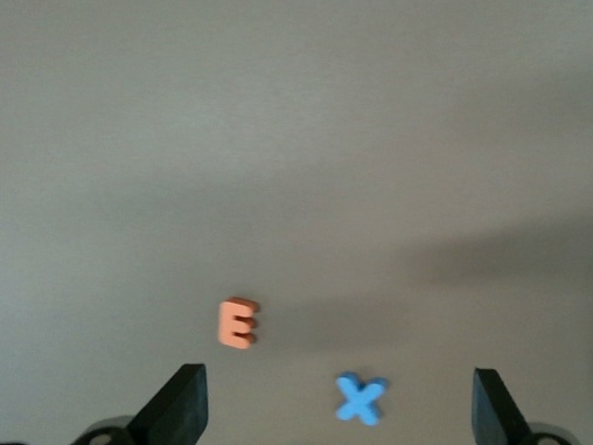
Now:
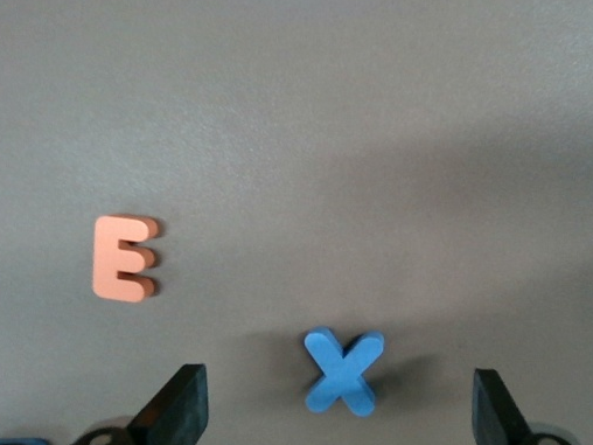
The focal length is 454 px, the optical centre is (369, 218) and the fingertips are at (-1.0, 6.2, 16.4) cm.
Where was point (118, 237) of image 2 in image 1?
[233, 314]
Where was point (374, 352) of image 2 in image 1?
[378, 391]
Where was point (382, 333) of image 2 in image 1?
[386, 379]
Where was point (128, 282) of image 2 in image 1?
[239, 337]
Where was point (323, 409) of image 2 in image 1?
[346, 418]
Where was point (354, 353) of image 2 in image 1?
[366, 390]
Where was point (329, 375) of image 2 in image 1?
[350, 401]
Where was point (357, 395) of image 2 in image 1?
[367, 413]
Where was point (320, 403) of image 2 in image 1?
[344, 415]
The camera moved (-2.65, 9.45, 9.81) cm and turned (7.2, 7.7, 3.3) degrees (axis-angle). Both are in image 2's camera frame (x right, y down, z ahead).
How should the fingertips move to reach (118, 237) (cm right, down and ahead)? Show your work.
In image 1: (233, 314)
Lens distortion: small
Without the rotation = (233, 314) rotated by (-7.2, -7.7, -3.3) degrees = (165, 393)
Disparity in y = 393 - 237 = 156 px
Pixels from centre = 393 - 218 = 175 px
Depth = (focal length * move down - pixels from centre * move ahead) / disparity = (454 * 9.45 - 175 * 9.81) / 156 = (4290.3 - 1716.75) / 156 = 2573.55 / 156 = 16.5 cm
Right of the camera = (x - centre x) * depth / focal length = (118 - 369) * 16.5 / 454 = -9.1 cm
Down from the camera = (y - centre y) * depth / focal length = (237 - 218) * 16.5 / 454 = 0.7 cm
From the fingertips = (right, down, depth) - fingertips = (-9.1, 0.7, 16.5) - (-1.0, 6.2, 16.4) = (-8.1, -5.5, 0.1) cm
Is that point where the fingertips would close? no
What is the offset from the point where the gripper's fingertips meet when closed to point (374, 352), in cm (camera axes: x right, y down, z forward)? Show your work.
In image 1: (378, 391)
Lens distortion: small
Without the rotation = (378, 391) rotated by (-7.2, -7.7, -3.3) degrees = (328, 462)
Disparity in y = 462 - 352 = 110 px
Pixels from centre = 462 - 218 = 244 px
Depth = (focal length * move down - pixels from centre * move ahead) / disparity = (454 * 9.45 - 244 * 9.81) / 110 = (4290.3 - 2393.64) / 110 = 1896.66 / 110 = 17.2 cm
Right of the camera = (x - centre x) * depth / focal length = (374 - 369) * 17.2 / 454 = 0.2 cm
Down from the camera = (y - centre y) * depth / focal length = (352 - 218) * 17.2 / 454 = 5.1 cm
From the fingertips = (right, down, depth) - fingertips = (0.2, 5.1, 17.2) - (-1.0, 6.2, 16.4) = (1.2, -1.1, 0.8) cm
Is that point where the fingertips would close? maybe
